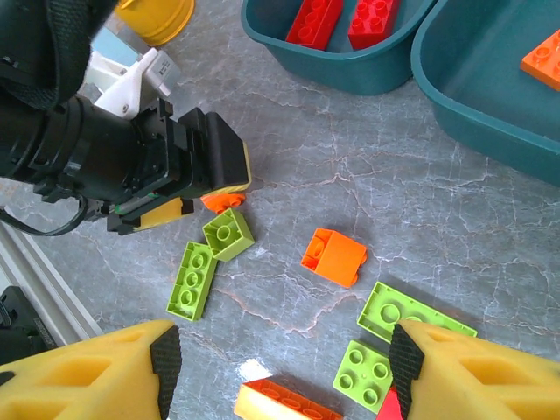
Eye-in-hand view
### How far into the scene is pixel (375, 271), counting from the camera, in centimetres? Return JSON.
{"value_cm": 24.3}

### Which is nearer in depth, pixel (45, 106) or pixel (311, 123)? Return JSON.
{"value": "pixel (45, 106)"}

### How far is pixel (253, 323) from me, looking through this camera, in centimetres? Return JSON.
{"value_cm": 27.2}

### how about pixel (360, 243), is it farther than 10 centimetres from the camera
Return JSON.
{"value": true}

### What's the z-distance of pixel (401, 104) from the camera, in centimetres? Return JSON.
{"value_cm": 27.5}

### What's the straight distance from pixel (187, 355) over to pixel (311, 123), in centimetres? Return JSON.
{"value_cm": 22.8}

